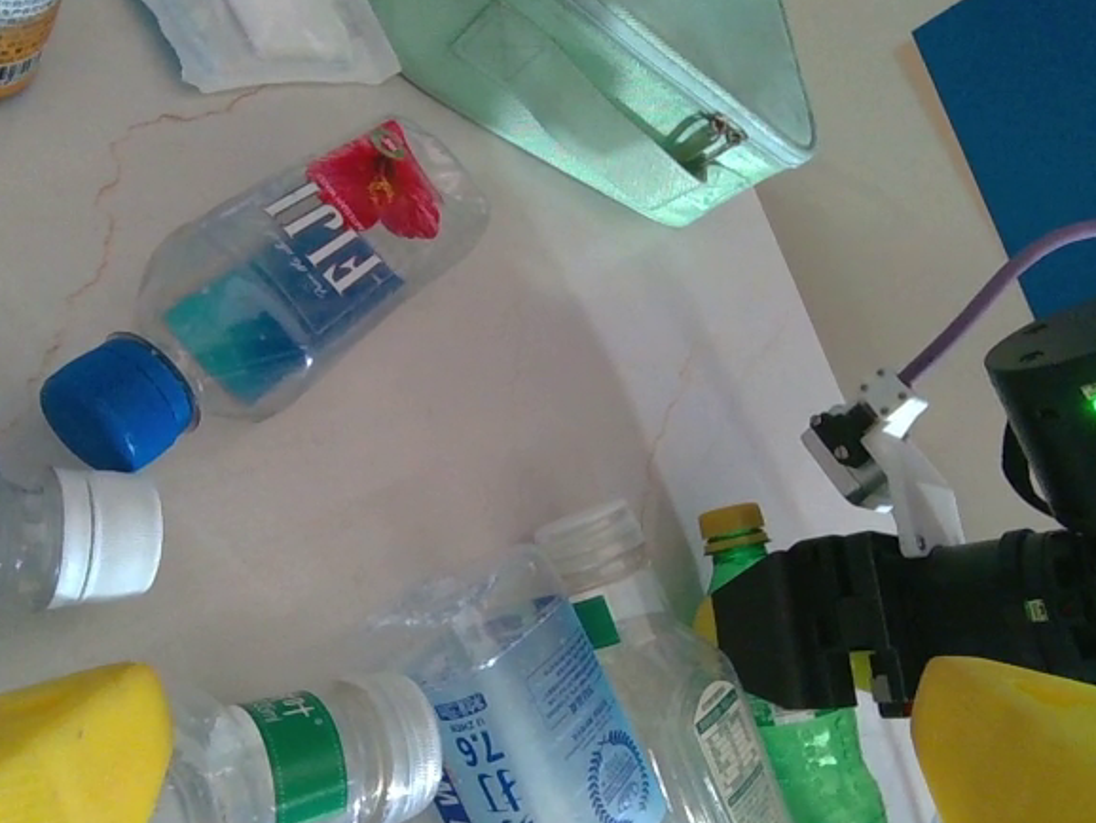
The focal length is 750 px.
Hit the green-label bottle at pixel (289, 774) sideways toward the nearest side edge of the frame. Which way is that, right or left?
left
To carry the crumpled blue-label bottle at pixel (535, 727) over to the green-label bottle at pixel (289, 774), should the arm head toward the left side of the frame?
yes
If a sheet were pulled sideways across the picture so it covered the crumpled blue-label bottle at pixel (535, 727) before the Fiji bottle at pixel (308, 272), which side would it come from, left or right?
right
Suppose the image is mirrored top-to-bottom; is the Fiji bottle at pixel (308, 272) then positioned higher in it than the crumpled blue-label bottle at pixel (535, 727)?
no
